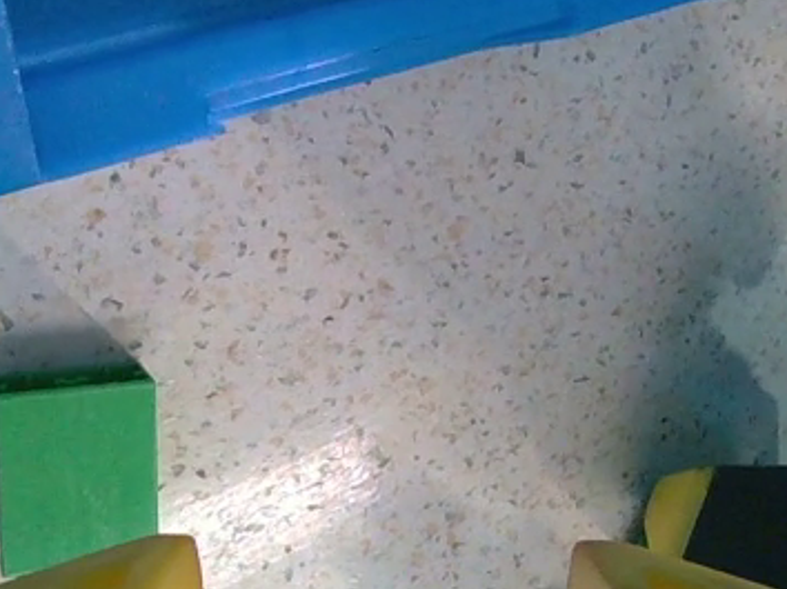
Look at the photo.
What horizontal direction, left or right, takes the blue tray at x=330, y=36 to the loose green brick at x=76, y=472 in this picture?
left
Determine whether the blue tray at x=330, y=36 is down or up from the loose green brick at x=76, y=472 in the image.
up
